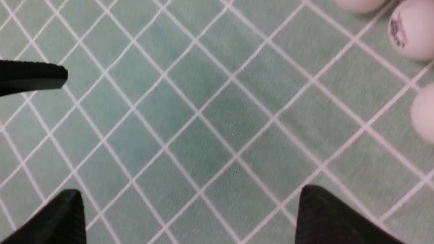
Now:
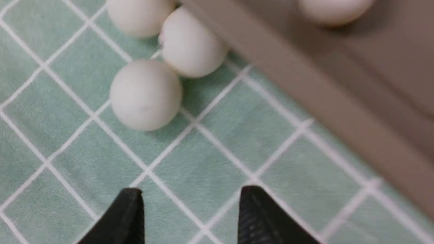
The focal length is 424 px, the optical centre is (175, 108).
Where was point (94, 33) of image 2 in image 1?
[310, 10]
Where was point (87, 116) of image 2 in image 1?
[307, 80]
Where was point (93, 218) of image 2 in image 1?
[317, 164]
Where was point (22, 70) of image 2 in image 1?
[250, 44]
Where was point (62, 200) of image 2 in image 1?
[287, 147]
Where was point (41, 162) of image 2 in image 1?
[269, 118]
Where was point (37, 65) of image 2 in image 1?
[261, 40]
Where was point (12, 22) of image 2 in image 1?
[240, 7]
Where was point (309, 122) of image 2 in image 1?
out of view
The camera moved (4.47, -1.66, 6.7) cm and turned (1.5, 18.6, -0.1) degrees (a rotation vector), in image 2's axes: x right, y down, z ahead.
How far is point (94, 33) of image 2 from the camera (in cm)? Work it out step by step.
Same point in image 1: (310, 10)
Lens distortion: small
Corrected for the turn = (310, 10) rotated by (-1.5, -18.6, 0.1) degrees = (168, 26)
Disparity in x = 168 - 94 = 74 px
Pixels from centre = 168 - 175 = -7 px
Depth = (focal length * move right - pixels from centre * move ahead) / disparity = (424 * 4.47 - (-7) * 6.7) / 74 = (1895.28 - (-46.9)) / 74 = 1942.18 / 74 = 26.2 cm
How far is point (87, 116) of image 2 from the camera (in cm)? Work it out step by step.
Same point in image 1: (307, 80)
Lens distortion: small
Corrected for the turn = (307, 80) rotated by (-1.5, -18.6, 0.1) degrees = (165, 92)
Disparity in x = 165 - 87 = 78 px
Pixels from centre = 165 - 175 = -10 px
Depth = (focal length * move right - pixels from centre * move ahead) / disparity = (424 * 4.47 - (-10) * 6.7) / 78 = (1895.28 - (-67)) / 78 = 1962.28 / 78 = 25.2 cm
